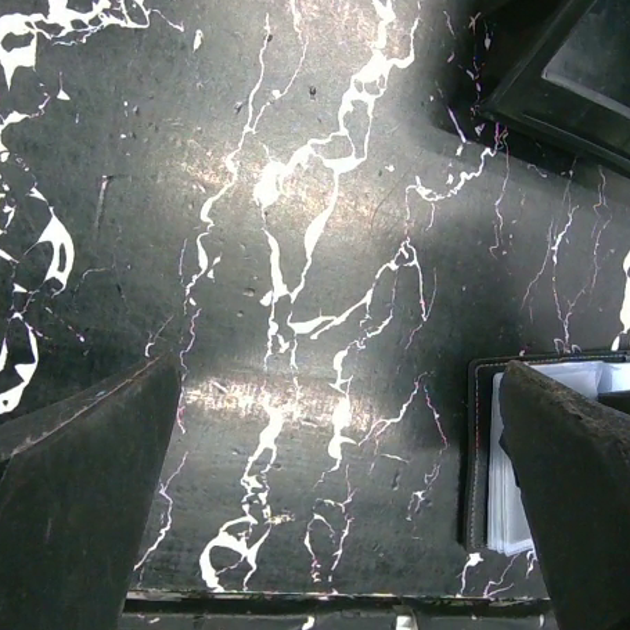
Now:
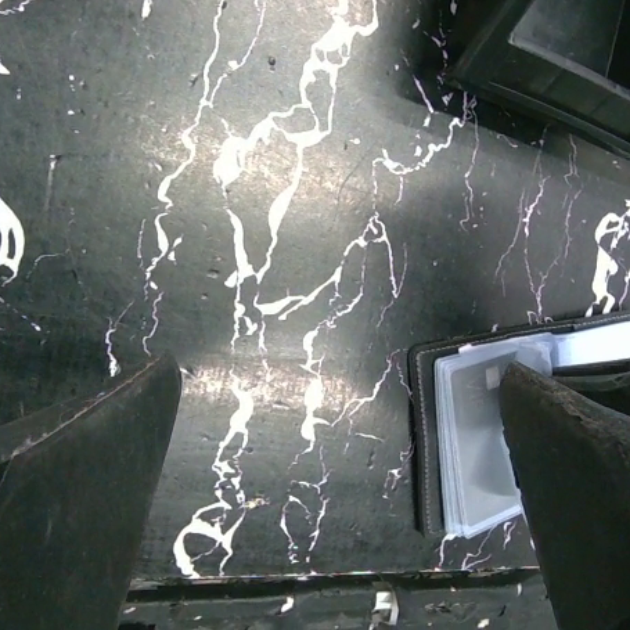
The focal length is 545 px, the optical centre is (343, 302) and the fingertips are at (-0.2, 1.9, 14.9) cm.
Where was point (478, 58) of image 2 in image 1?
[510, 91]
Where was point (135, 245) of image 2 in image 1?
[176, 263]
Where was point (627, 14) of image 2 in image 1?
out of view
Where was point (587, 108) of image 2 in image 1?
[617, 141]
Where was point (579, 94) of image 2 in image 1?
[609, 127]
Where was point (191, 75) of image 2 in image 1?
[236, 103]
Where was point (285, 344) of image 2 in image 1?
[316, 362]
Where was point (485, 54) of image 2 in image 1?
[517, 87]
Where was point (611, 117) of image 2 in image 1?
out of view
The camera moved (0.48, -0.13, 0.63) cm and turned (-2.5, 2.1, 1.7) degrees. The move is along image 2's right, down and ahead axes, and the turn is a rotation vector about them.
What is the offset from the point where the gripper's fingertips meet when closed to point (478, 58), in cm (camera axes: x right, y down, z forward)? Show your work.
Same point in image 1: (510, 91)
Lens distortion: small
With the camera's turn undone = (510, 91) rotated by (2.5, -2.1, -1.7) degrees = (485, 61)
Disparity in x = 485 - 478 = 7 px, too small to triangulate
Estimated depth ≈ 21.7 cm
Right of the camera = (x - centre x) * depth / focal length = (478 - 343) * 21.7 / 545 = 5.4 cm
Down from the camera = (y - centre y) * depth / focal length = (58 - 302) * 21.7 / 545 = -9.7 cm
From the fingertips = (right, down, depth) - fingertips = (5.4, -9.7, 21.7) - (-0.2, 1.9, 14.9) = (5.6, -11.6, 6.8) cm
Is that point where the fingertips would close? no
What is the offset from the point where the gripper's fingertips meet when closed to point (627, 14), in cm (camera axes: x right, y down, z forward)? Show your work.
Same point in image 1: out of view, so can't triangulate
Estimated depth ≈ 28.4 cm
Right of the camera ≈ 15.1 cm
Down from the camera ≈ -15.3 cm
From the fingertips = (right, down, depth) - fingertips = (15.1, -15.3, 28.4) - (-0.2, 1.9, 14.9) = (15.3, -17.2, 13.5) cm
Is that point where the fingertips would close? no
